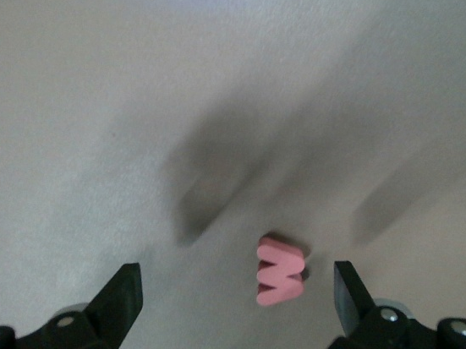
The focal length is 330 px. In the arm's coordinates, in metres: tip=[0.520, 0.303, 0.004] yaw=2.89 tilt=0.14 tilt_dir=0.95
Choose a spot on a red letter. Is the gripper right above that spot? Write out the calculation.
Red letter: pixel (280, 269)
Going straight down, the gripper lands at: (239, 257)
Error right in the image ≈ 0.021 m
Error up in the image ≈ -0.003 m
Image right, in the arm's axes = (cos(yaw), sin(yaw)) = (cos(2.89), sin(2.89)) = (-0.969, 0.249)
Image up, in the arm's axes = (-sin(yaw), cos(yaw)) = (-0.249, -0.969)
Move = error right × image right + error up × image up = 0.021 × (-0.969, 0.249) + (-0.003) × (-0.249, -0.969) = (-0.020, 0.008) m
Goal = tip + move = (0.520, 0.303) + (-0.020, 0.008) = (0.500, 0.311) m
Distance to move = √((-0.020)² + 0.008²) = 0.022 m
Lined up (within 0.02 m)? 0.022 ≥ 0.02, so no
